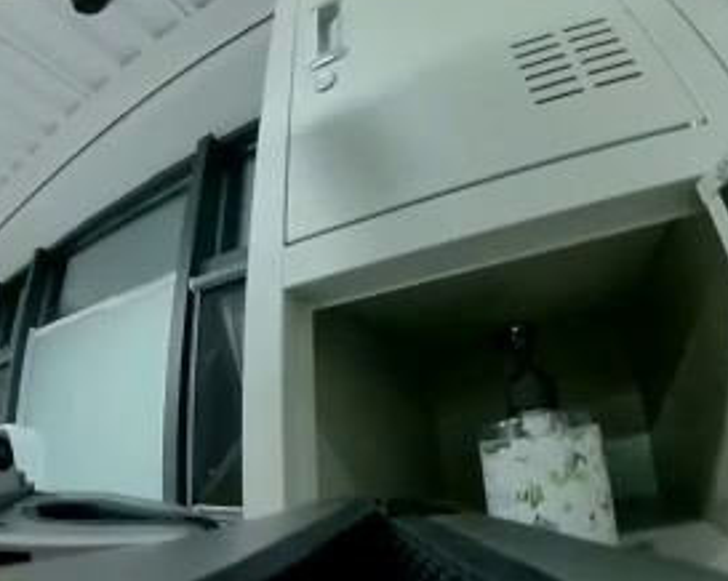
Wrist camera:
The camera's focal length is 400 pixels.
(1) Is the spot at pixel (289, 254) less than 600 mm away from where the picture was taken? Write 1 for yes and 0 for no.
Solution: 1
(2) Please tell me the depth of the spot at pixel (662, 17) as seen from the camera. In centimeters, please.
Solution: Somewhere near 18.8 cm.
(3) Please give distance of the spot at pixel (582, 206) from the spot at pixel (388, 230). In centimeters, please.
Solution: Roughly 10.6 cm.
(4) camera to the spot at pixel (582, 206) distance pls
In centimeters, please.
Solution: That's 18.3 cm.
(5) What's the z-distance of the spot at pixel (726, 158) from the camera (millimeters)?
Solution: Roughly 136 mm.
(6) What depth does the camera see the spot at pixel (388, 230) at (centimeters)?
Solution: It's about 22.9 cm away.
